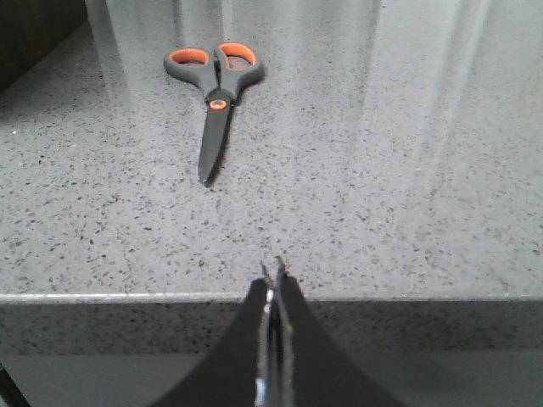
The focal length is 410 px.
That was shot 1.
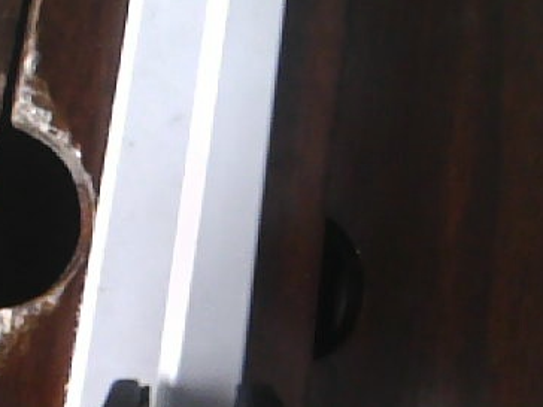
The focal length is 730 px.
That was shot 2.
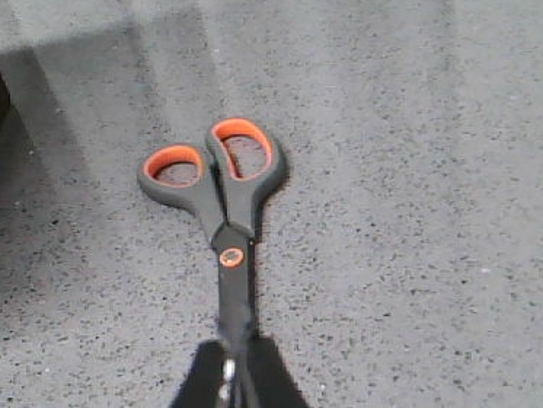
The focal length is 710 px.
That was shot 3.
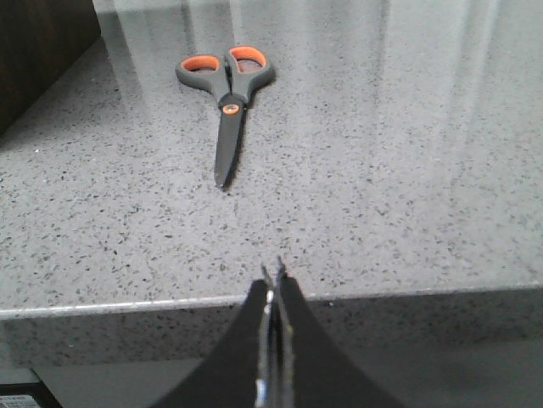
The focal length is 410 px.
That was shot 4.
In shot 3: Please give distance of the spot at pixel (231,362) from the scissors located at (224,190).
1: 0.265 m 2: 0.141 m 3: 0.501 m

1

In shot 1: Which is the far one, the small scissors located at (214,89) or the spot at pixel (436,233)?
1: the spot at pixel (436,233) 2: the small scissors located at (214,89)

2

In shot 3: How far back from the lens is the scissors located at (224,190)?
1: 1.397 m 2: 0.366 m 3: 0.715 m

2

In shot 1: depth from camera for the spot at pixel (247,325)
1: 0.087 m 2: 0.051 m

1

